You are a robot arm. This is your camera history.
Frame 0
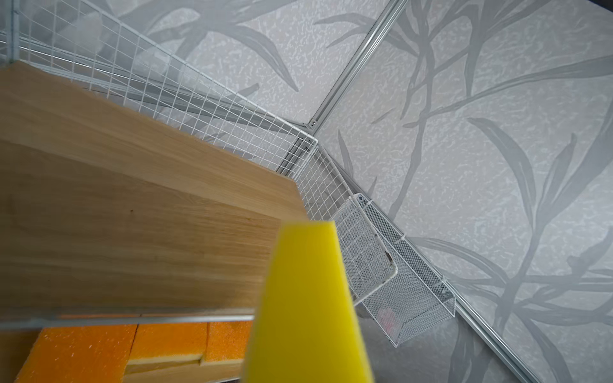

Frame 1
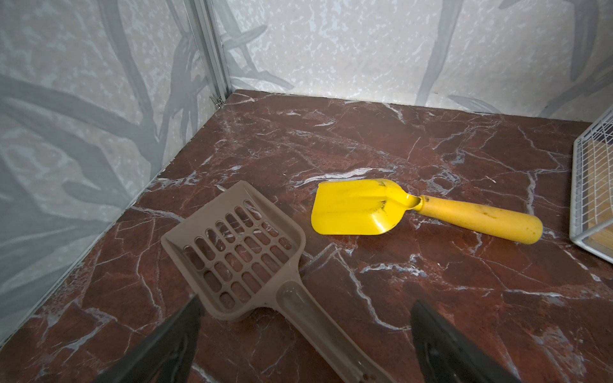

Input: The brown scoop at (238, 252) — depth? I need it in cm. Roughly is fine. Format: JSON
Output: {"result_cm": 20}
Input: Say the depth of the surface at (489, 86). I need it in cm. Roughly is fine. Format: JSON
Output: {"result_cm": 36}
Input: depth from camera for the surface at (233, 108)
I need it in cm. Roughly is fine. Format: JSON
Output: {"result_cm": 37}
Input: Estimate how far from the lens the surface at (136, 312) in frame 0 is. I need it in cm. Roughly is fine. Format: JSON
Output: {"result_cm": 12}
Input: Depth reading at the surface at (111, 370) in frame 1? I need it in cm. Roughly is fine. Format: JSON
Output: {"result_cm": 6}
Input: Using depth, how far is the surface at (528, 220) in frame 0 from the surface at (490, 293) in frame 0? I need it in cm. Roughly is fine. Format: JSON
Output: {"result_cm": 19}
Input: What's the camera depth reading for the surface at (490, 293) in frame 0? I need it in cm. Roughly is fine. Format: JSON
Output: {"result_cm": 53}
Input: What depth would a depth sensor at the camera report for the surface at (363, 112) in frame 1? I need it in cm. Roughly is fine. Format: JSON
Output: {"result_cm": 36}
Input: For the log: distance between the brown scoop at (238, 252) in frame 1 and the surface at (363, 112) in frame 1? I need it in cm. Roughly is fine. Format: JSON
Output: {"result_cm": 28}
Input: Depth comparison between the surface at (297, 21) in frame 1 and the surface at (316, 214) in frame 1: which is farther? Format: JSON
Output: {"result": "surface at (297, 21) in frame 1"}
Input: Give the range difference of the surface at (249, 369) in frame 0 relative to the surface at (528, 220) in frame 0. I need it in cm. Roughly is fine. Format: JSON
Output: {"result_cm": -43}
